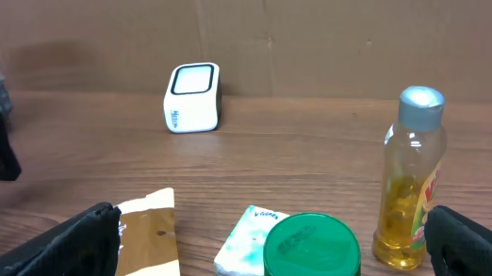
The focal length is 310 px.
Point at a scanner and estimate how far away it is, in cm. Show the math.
Pixel: (192, 97)
Edges: (164, 97), (221, 97)
Apparent span = 221 - 164 = 57 px
True span: about 9.5 cm
Distance = focal length * true span / apparent span = 310 * 9.5 / 57 = 51.7 cm
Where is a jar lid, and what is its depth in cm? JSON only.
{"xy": [311, 246], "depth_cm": 20.8}
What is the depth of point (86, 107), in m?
0.67
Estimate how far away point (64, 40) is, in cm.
71.9
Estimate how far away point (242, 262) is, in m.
0.27
